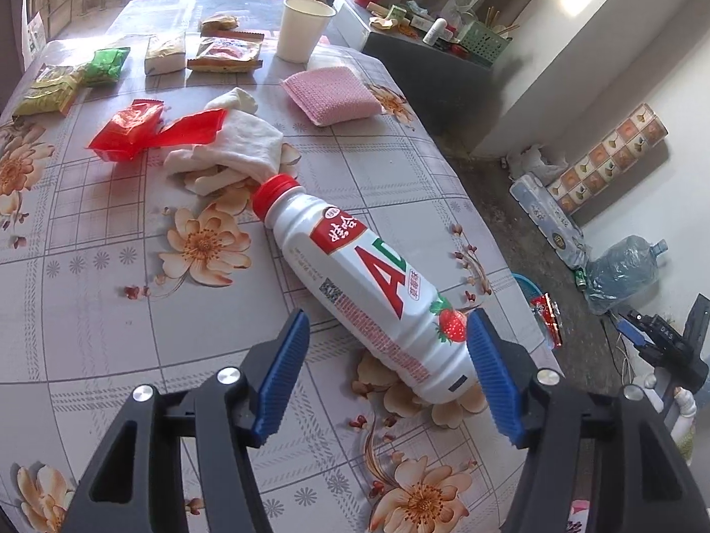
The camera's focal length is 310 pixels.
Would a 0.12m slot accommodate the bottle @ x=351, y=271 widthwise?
yes

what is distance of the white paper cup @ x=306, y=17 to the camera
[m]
0.310m

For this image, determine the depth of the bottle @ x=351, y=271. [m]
0.186m

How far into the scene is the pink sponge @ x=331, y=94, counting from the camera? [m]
0.313m

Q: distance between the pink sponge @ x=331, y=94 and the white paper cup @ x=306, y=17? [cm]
12.8cm

